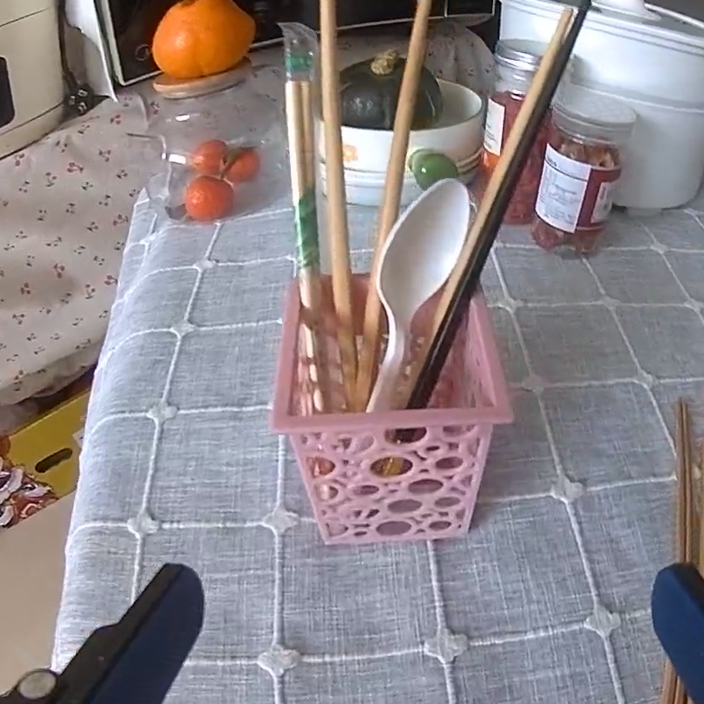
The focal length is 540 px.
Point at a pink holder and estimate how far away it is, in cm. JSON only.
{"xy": [373, 489], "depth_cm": 20.5}
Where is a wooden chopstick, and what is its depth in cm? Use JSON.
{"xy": [335, 191], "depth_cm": 17.9}
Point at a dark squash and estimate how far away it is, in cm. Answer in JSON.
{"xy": [369, 86], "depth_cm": 36.3}
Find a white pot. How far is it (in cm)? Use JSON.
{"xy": [667, 66], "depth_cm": 30.5}
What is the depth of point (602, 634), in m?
0.213
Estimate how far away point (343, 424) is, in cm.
16.2
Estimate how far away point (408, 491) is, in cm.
20.6
